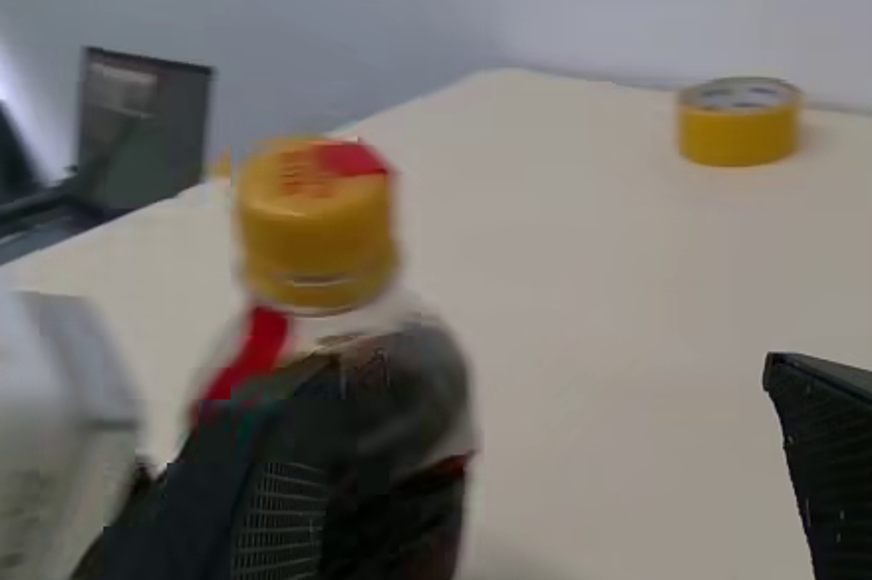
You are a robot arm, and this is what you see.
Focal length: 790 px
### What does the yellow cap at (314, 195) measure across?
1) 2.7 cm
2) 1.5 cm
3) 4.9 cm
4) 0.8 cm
1

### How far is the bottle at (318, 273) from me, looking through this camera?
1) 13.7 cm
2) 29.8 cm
1

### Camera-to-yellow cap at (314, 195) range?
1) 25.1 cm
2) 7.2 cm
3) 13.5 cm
3

